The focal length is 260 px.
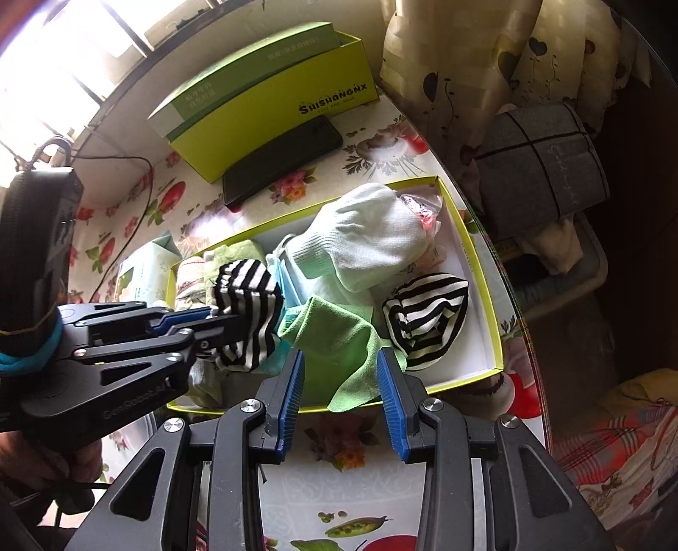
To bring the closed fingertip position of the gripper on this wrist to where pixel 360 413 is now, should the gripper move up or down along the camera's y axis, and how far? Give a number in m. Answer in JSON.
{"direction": "down", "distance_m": 0.057}

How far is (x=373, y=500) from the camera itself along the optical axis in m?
0.15

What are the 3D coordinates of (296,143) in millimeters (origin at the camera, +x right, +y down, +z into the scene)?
(-51, -178, 284)

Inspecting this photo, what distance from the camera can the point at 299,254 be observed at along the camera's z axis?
0.17 m

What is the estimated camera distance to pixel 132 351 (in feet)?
0.30

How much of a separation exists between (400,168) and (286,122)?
17.0 centimetres

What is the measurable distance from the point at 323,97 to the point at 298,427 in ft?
1.20

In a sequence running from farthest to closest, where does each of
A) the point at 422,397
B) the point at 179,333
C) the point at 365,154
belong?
the point at 365,154 > the point at 179,333 > the point at 422,397

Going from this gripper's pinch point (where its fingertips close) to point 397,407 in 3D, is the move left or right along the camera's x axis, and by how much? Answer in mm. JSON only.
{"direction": "right", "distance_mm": 19}

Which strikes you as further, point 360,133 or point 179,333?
point 360,133

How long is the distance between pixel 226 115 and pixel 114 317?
0.26m

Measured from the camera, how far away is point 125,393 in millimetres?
67

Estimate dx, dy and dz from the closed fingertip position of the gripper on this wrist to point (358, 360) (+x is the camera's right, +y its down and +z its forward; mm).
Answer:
(11, 7, 23)

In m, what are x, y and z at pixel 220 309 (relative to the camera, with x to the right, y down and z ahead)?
(-0.077, 0.014, 0.159)

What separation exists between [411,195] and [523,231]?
0.35 m

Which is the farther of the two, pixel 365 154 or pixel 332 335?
pixel 365 154

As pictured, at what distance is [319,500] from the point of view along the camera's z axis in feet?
0.54

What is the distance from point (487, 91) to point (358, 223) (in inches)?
11.03

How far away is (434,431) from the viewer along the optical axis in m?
0.07

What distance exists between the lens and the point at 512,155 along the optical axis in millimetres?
351

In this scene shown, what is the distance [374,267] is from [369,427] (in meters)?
0.12

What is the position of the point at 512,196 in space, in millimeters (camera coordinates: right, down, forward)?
(312, -164, 370)

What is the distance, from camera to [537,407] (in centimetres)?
13.4

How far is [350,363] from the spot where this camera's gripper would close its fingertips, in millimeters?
26

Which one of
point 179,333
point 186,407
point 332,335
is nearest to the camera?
point 179,333

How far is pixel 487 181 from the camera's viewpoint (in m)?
0.38

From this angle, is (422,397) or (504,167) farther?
(504,167)
